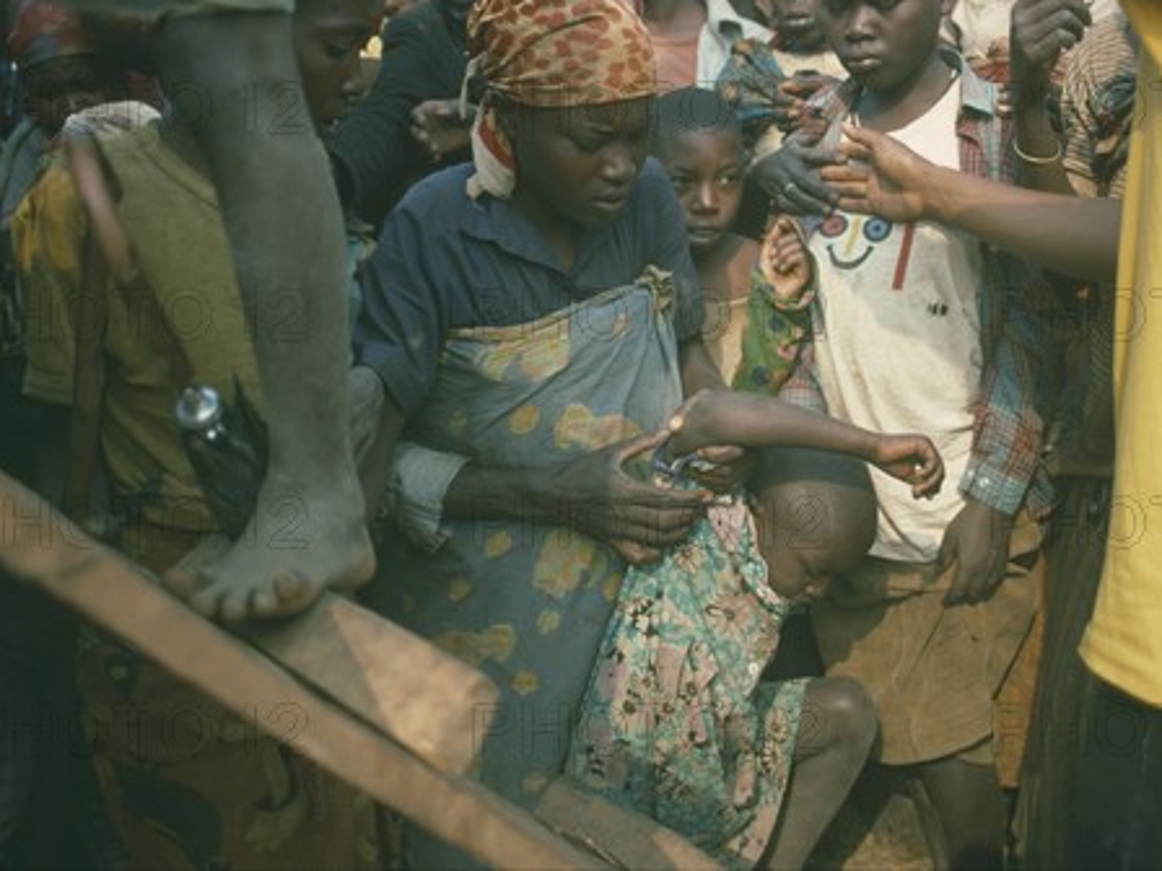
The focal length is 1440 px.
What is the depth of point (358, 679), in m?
1.735
